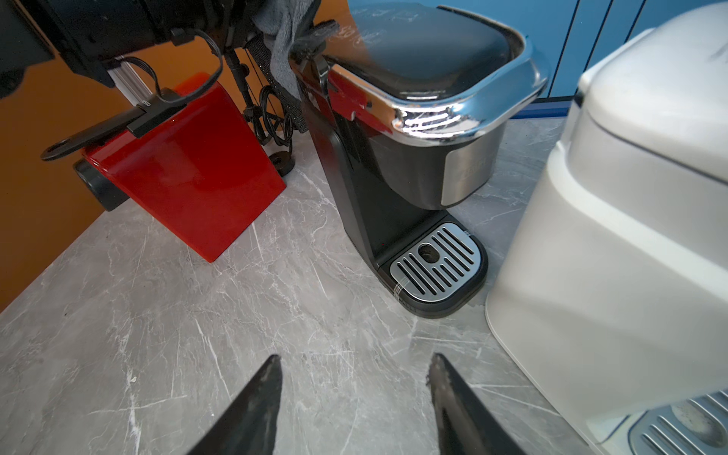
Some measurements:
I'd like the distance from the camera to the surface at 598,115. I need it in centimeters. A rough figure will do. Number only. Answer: 10
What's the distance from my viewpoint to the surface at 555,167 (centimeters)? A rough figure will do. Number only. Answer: 13
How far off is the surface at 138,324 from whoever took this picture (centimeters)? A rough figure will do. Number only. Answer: 38
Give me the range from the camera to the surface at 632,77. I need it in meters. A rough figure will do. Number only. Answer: 0.10
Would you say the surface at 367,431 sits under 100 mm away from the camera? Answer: no
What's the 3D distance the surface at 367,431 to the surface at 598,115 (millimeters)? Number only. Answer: 277
